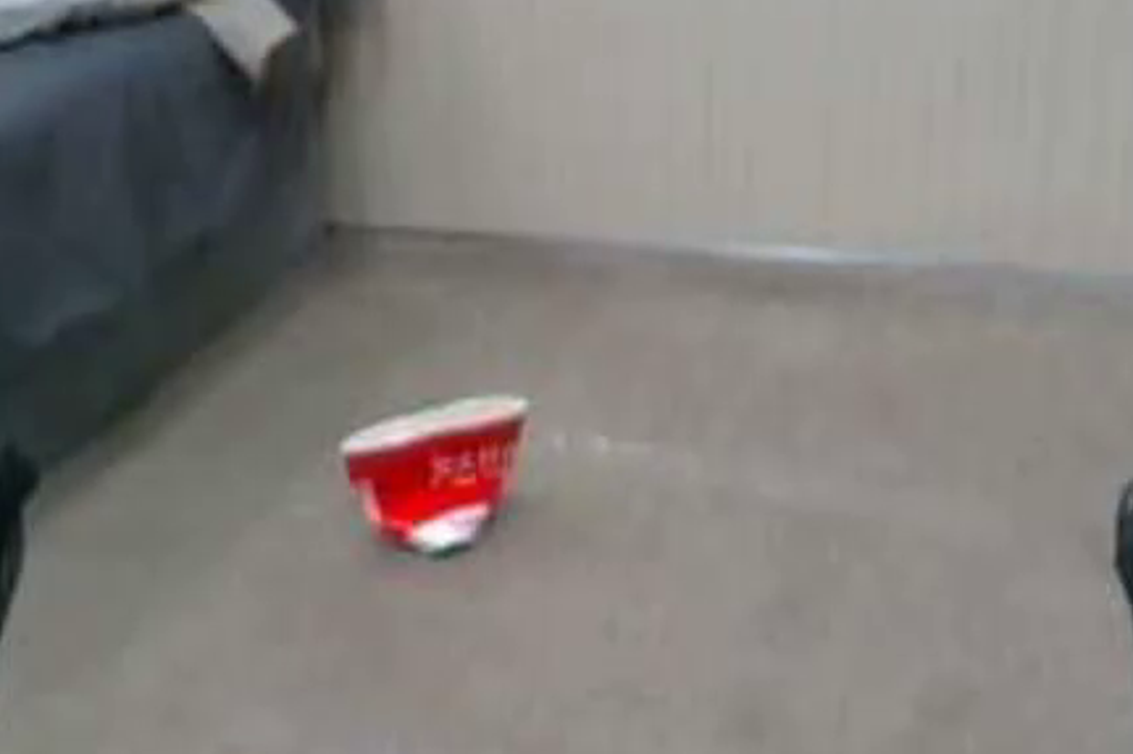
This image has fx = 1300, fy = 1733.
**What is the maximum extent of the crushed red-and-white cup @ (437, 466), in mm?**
Looks like 132 millimetres.

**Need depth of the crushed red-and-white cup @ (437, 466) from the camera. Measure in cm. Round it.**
108 centimetres or so.

